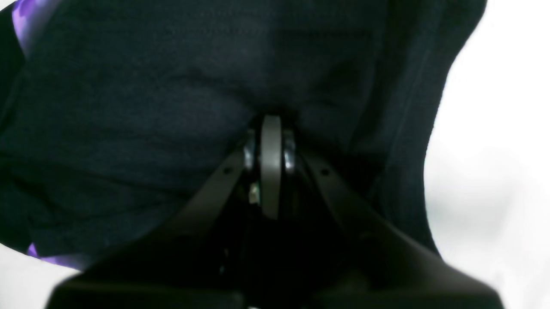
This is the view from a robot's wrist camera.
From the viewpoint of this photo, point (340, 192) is 7.5 cm away.
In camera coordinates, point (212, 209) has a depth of 6.8 cm.
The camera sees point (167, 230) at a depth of 6.0 cm.
